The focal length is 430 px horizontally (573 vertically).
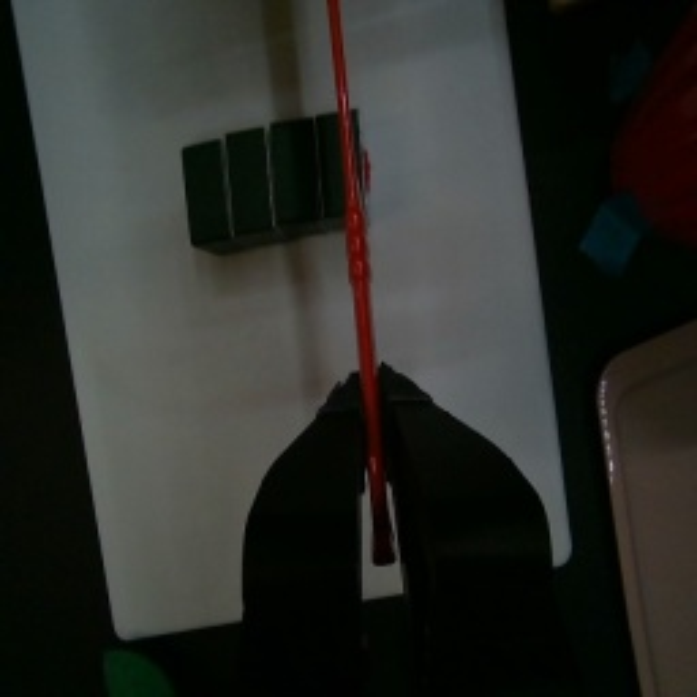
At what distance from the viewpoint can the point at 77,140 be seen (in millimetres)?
220

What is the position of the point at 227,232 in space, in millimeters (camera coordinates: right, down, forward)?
(-53, -38, 184)

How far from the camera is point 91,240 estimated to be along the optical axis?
8.77 inches

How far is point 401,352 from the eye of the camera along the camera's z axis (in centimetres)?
21.3

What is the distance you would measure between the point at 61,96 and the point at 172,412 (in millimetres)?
136

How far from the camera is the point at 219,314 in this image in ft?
0.721

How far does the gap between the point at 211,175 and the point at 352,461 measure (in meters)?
0.131

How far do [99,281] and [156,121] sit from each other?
70 mm

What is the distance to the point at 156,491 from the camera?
0.229 metres

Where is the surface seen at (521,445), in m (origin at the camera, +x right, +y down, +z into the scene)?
(0.085, 0.036, 0.211)

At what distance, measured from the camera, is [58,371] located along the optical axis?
0.229 metres

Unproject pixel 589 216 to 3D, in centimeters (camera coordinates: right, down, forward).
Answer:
(11.4, -4.8, 20.3)

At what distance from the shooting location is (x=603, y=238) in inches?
7.99

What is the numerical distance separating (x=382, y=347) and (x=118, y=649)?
7.70 inches

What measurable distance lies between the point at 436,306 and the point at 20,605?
0.867 feet

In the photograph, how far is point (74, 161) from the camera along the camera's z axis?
0.221 metres

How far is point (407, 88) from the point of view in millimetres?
205

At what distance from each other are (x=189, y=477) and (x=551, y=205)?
0.211 m
